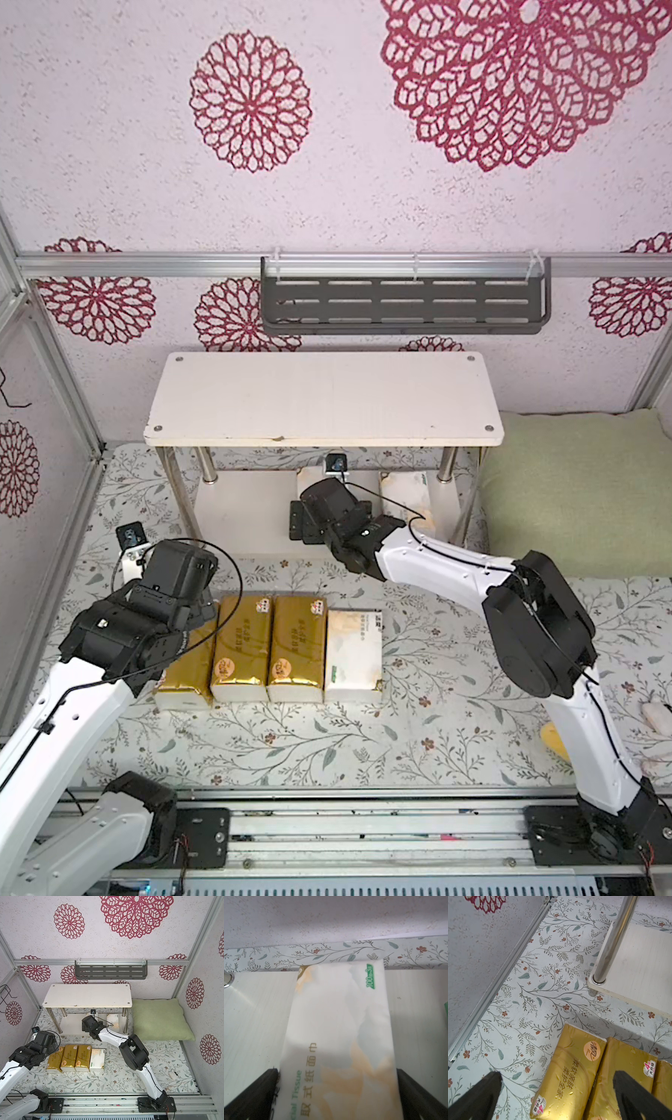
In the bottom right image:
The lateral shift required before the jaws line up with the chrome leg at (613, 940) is 7.5 cm right.
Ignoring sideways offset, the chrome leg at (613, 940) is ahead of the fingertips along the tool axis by 13.7 cm.
